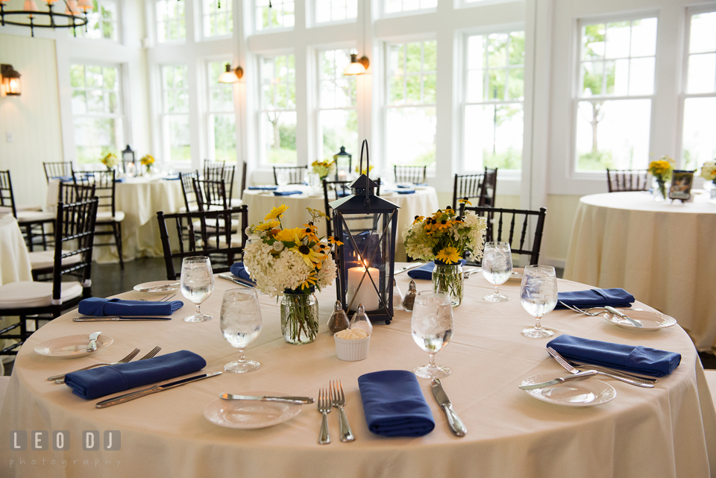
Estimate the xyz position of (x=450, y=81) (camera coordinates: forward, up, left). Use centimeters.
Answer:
(625, 180, -105)

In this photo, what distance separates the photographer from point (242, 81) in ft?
25.3

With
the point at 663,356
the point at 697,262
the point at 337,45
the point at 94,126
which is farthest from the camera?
the point at 94,126

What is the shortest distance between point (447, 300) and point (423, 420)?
271mm

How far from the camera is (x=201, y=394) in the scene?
1096 millimetres

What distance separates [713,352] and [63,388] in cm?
357

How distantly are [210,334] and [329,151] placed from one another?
20.4ft

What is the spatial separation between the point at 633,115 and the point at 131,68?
715 centimetres

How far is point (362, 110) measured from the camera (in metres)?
6.84

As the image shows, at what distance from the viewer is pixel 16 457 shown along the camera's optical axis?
3.83 ft

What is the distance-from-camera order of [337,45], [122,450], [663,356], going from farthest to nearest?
[337,45], [663,356], [122,450]

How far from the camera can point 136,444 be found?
95cm

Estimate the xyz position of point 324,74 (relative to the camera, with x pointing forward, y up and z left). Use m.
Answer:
(7.35, 2.21, 0.46)

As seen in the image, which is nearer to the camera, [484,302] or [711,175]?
[484,302]

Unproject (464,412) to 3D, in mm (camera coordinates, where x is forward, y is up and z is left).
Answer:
(1011, -319, -196)

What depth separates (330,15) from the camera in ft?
23.4

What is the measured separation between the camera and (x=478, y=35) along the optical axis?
618 cm

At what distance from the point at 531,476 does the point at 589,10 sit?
5.46 metres

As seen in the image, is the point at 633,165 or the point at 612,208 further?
the point at 633,165

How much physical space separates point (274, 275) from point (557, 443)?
2.32ft

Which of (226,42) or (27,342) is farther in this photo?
(226,42)

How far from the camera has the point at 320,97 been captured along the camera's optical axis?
24.3ft

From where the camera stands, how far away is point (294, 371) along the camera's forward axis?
120 centimetres
